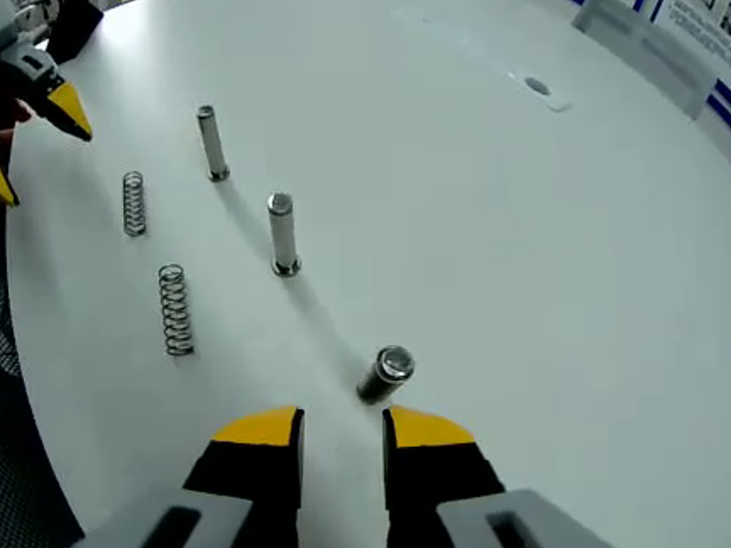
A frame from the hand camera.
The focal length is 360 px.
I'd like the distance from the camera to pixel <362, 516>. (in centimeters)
About 14.7 cm.
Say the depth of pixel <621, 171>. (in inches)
Roughly 12.8 in from the viewpoint.
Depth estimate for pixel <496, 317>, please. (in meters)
0.212 m from the camera.
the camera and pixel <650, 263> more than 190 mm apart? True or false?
true
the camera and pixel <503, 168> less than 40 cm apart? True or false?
true
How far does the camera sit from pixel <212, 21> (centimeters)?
Roughly 38.7 cm from the viewpoint.
